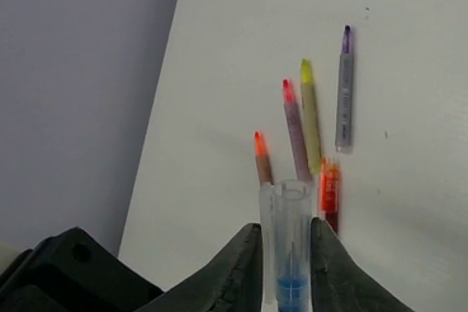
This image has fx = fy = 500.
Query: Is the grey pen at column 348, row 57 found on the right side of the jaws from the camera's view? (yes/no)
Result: yes
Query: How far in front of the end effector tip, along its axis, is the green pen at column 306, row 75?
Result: 26.2 centimeters
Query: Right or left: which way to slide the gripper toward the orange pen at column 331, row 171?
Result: right
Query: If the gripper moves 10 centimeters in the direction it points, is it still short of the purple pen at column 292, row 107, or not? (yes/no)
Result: yes
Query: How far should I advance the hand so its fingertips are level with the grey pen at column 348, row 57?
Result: 24.5 centimeters
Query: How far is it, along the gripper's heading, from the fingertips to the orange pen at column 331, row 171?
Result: 17.9 centimeters
